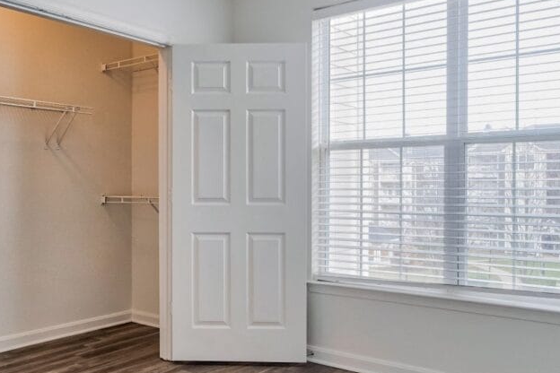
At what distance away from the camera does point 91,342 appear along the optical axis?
4157mm

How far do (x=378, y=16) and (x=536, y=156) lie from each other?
4.05 ft

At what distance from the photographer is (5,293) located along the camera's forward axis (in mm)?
3937

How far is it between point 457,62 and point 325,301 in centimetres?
163

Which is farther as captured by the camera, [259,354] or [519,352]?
[259,354]

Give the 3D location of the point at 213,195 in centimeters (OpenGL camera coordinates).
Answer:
(-43, -6, -375)

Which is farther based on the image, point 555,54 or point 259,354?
point 259,354

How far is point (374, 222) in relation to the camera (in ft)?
12.0

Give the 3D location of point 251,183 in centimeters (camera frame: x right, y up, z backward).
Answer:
(-19, 2, -376)

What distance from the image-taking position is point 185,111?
374 cm

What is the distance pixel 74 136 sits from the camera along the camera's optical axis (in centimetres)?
445

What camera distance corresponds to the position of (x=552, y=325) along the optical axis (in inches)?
121

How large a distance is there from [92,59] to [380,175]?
8.08ft

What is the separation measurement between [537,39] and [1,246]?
11.5 ft

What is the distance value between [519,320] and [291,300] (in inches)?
50.8

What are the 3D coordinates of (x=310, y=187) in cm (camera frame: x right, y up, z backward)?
(18, -1, -383)

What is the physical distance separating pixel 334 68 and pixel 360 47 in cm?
22

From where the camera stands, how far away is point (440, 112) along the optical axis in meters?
3.44

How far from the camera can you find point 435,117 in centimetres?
346

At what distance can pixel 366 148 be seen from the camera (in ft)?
12.1
